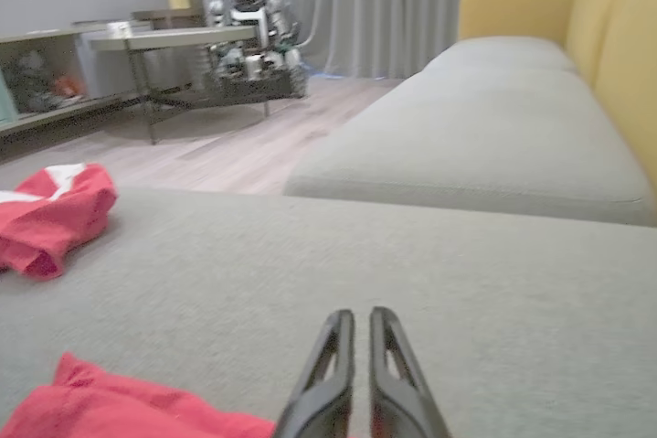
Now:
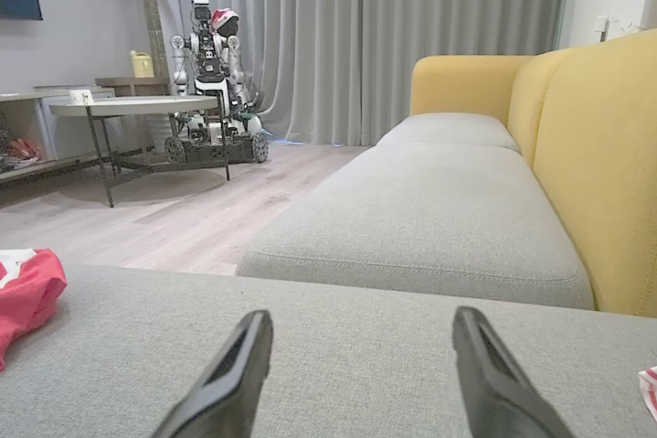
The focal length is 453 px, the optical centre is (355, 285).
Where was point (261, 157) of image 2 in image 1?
[300, 92]
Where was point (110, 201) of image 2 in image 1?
[152, 139]
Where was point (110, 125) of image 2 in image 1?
[148, 60]
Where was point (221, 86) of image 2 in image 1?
[258, 15]
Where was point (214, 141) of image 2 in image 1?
[252, 75]
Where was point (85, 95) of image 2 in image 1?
[122, 28]
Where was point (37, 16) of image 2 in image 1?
out of view
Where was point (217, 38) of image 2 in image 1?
out of view
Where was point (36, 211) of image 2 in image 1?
[82, 150]
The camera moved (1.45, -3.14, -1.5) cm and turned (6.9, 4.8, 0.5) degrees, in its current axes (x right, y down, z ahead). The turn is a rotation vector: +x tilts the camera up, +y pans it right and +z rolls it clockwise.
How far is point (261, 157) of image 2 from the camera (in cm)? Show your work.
Same point in image 1: (300, 92)
Lens distortion: small
Corrected for the turn = (300, 92) rotated by (-6.9, -4.8, -0.5) degrees = (263, 152)
Shift in y = 152 − 157 = -5 px, too small to triangulate
Estimated depth ≈ 312.5 cm
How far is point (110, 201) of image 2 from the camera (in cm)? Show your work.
Same point in image 1: (152, 139)
Lens distortion: small
Corrected for the turn = (152, 139) rotated by (-6.9, -4.8, -0.5) degrees = (111, 194)
Shift in y = 194 − 201 = -7 px, too small to triangulate
Estimated depth ≈ 214.2 cm
